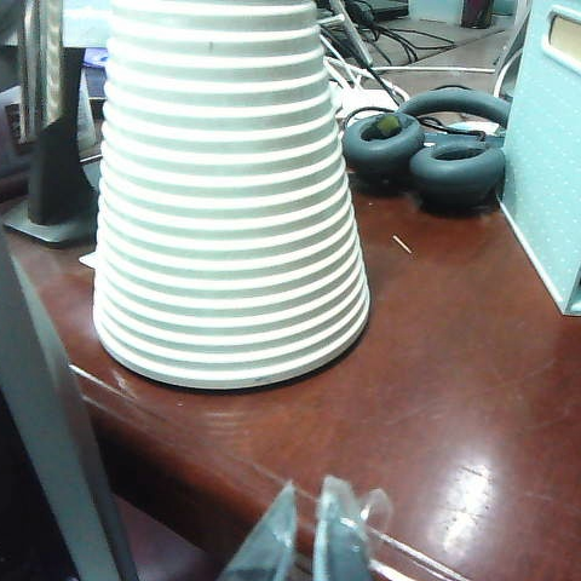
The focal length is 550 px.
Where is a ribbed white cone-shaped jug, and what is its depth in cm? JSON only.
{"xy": [223, 195], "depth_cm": 26.2}
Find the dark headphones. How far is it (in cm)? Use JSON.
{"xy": [429, 150], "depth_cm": 50.2}
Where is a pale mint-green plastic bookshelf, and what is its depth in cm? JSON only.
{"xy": [574, 159], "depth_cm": 37.2}
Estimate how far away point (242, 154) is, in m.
0.258
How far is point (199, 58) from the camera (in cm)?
23.9
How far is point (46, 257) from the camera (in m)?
0.416
